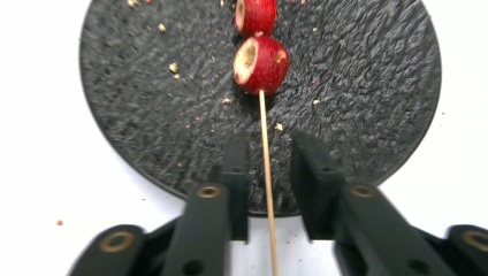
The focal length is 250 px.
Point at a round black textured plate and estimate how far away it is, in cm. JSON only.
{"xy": [359, 43], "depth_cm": 15.9}
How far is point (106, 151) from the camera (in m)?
0.143
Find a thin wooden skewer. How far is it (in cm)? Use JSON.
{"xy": [261, 92], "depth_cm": 12.8}
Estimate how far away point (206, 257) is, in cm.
5.0
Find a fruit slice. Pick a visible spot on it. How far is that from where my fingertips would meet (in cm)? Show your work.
Where the fingertips would meet: at (265, 154), depth ≈ 11.4 cm
Fruit slice: at (261, 61), depth ≈ 12.3 cm
Forward = object depth - fingertip depth = 12.3 - 11.4 = 0.9 cm
Right of the fingertips ≈ -0.1 cm
Down from the fingertips ≈ -4.5 cm
Total distance = √(forward² + right² + down²) = √(0.9² + (-0.1)² + (-4.5)²) = 4.6 cm
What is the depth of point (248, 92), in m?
0.138
